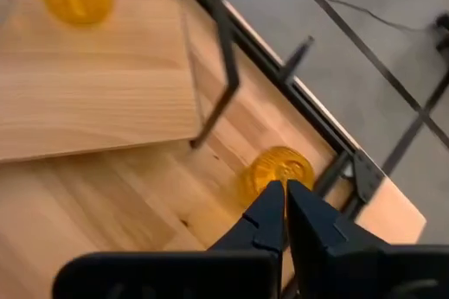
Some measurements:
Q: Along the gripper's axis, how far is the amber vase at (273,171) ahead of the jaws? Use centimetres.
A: 16.5
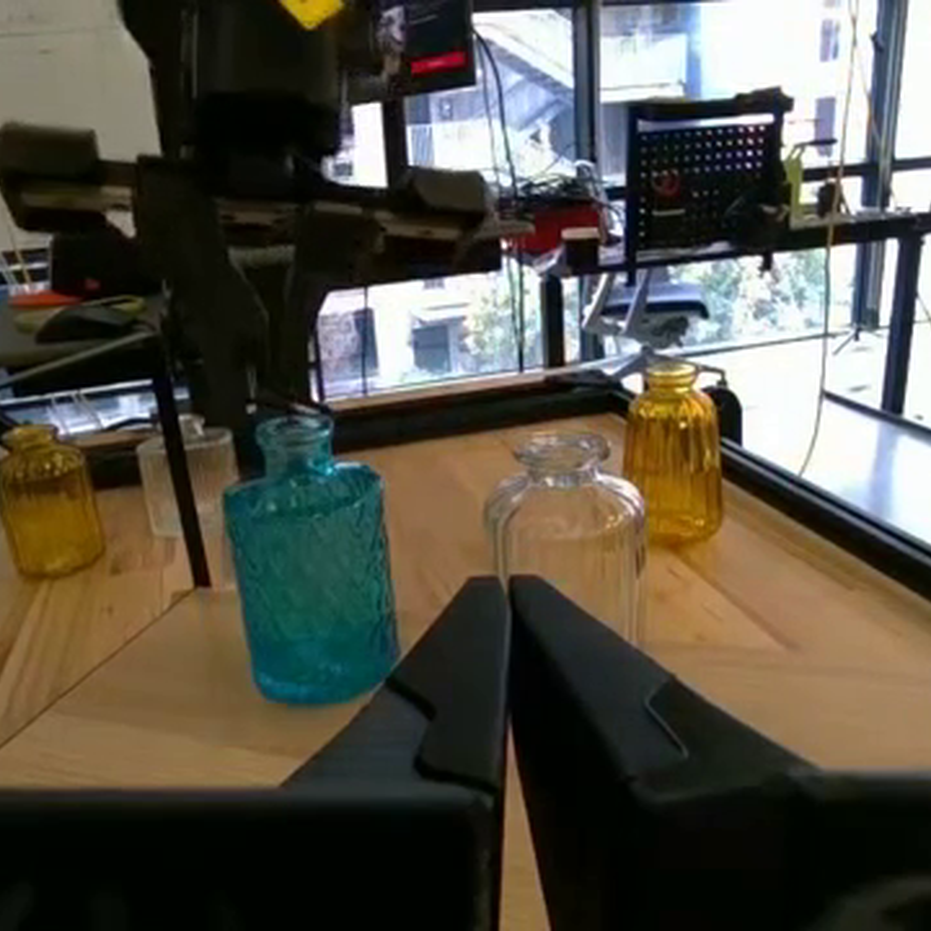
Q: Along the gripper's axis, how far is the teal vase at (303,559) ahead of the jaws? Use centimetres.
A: 19.3
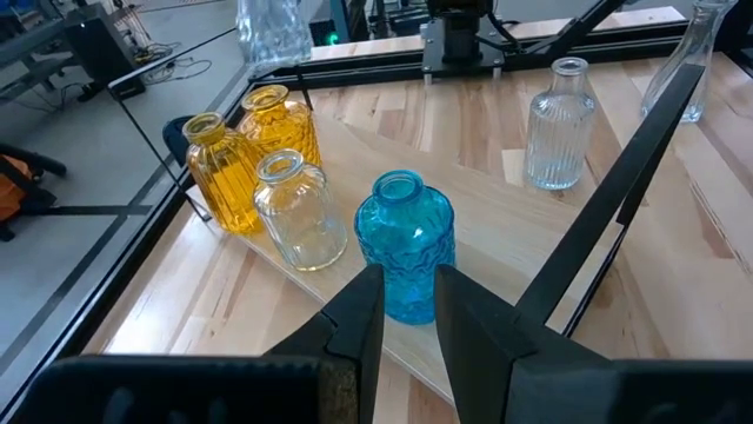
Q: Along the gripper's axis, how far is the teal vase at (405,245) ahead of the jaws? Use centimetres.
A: 10.7
